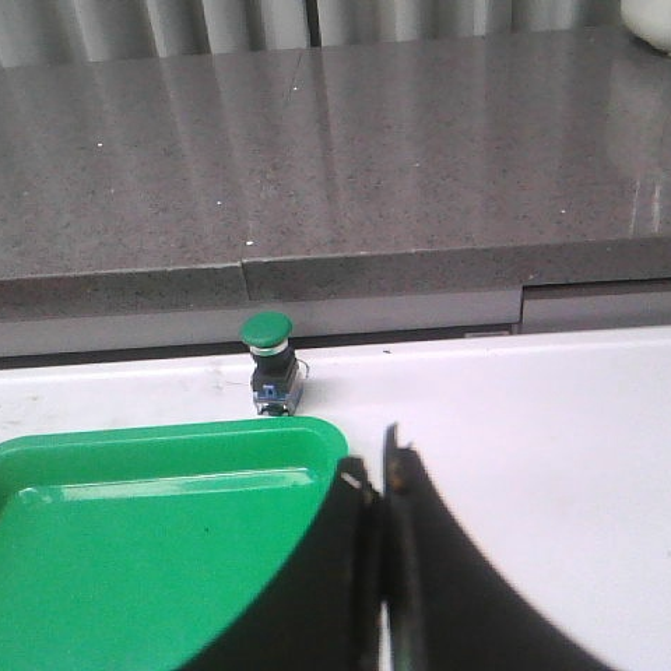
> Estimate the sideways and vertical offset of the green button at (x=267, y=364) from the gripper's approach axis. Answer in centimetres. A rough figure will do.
left 8 and down 13
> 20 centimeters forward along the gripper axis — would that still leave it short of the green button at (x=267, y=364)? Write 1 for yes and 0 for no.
1
